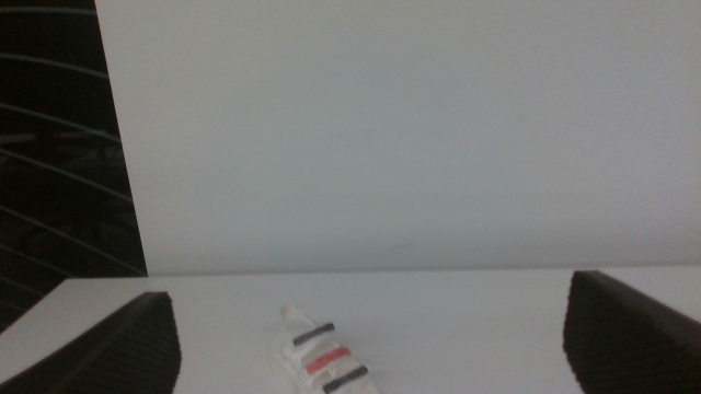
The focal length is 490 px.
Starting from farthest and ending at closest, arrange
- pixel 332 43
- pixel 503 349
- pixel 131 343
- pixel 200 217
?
pixel 200 217 > pixel 332 43 > pixel 503 349 > pixel 131 343

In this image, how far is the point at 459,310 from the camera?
54.4 cm

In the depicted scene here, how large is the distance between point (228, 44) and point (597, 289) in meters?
0.553

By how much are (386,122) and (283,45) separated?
152mm

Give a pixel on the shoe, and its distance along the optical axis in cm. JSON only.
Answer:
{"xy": [326, 356], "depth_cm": 38.0}

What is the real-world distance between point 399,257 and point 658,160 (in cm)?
34.9

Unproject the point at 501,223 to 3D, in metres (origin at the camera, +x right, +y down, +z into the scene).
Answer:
(0.192, 0.032, 0.658)

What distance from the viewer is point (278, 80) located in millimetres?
594

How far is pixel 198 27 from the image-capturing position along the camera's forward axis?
0.573 metres

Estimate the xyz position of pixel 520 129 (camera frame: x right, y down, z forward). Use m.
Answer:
(0.204, -0.086, 0.614)

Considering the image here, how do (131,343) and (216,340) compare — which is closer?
(131,343)

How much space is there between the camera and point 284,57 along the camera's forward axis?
585mm

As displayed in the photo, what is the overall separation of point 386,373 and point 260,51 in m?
0.383

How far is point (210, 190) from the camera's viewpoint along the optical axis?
0.644 m

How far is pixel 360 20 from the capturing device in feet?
1.870

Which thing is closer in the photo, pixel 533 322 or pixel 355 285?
pixel 533 322

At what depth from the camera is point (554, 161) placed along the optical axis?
627 millimetres

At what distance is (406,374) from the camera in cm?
44.5
